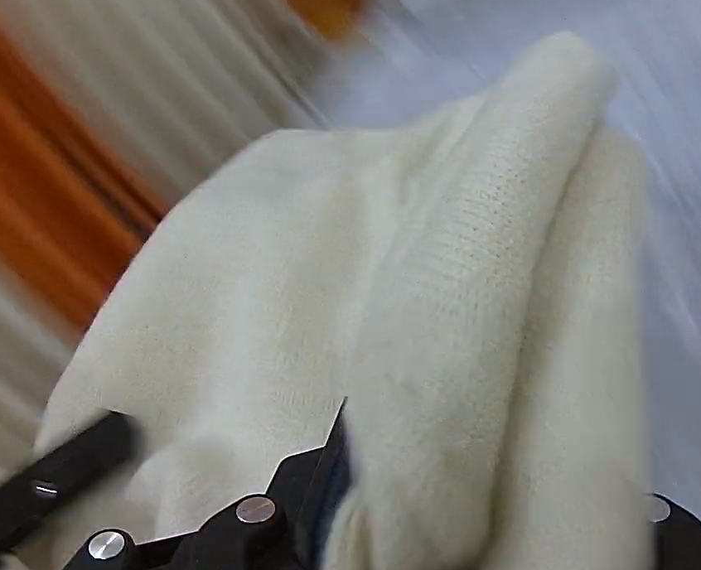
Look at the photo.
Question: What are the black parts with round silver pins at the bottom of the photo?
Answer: They look like parts of the robot's gripper.

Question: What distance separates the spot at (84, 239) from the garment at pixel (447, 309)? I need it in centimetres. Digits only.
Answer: 135.0

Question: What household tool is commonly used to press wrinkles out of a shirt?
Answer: A clothes iron

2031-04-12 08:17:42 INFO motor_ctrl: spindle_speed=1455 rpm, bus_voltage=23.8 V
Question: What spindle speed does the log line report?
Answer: 1455 rpm

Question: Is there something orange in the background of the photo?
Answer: Yes, there is.

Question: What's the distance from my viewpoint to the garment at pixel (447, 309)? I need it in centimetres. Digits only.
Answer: 10.1

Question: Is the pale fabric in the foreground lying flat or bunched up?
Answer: The pale fabric is bunched up, with thick folds.

